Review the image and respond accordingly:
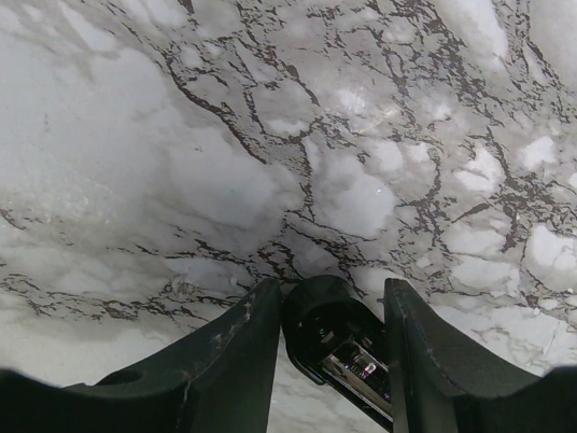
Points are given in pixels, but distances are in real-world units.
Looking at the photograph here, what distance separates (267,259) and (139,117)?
0.06 metres

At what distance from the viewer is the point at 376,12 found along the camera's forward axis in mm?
133

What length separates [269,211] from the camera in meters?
0.15

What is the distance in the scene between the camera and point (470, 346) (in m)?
0.09

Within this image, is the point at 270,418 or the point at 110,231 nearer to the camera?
the point at 110,231

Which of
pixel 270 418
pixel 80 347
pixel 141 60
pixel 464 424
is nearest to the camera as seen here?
pixel 464 424

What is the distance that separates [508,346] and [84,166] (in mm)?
170

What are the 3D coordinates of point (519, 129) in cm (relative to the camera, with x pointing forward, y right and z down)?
(15.3, 8.0, -3.0)

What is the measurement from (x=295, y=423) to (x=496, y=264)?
98mm

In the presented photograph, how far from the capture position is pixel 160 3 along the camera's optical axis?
12.3cm

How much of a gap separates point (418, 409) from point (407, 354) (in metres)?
0.02

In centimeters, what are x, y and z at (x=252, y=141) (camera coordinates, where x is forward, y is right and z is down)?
(13.8, -1.0, -2.2)

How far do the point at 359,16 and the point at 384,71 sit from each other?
1.7 centimetres

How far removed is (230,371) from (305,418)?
0.11 meters

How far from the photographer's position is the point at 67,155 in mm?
131

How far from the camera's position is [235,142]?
0.14 m

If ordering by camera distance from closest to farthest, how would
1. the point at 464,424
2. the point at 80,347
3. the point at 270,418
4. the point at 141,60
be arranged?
the point at 464,424 → the point at 141,60 → the point at 80,347 → the point at 270,418

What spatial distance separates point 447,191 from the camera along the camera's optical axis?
0.510ft

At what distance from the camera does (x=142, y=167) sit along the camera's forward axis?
0.14 meters

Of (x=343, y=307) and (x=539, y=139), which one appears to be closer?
(x=343, y=307)

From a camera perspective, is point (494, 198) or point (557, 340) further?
point (557, 340)

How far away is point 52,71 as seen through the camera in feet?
0.41

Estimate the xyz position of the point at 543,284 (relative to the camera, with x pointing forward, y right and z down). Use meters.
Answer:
(0.178, 0.105, 0.028)
